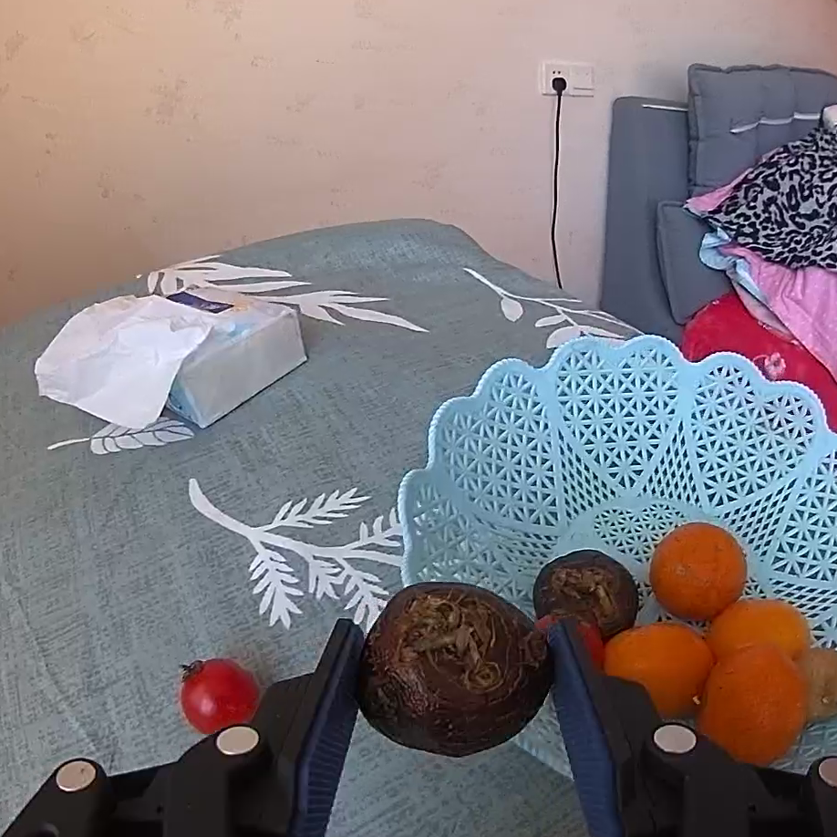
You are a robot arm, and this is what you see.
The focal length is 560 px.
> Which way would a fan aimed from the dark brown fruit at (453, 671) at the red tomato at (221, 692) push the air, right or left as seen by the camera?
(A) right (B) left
(B) left
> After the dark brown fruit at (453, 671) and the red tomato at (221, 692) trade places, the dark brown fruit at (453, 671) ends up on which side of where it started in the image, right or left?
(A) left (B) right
(A) left
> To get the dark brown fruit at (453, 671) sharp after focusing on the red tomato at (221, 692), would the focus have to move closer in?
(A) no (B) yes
(B) yes
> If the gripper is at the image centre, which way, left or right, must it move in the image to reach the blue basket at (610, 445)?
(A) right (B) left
(A) right
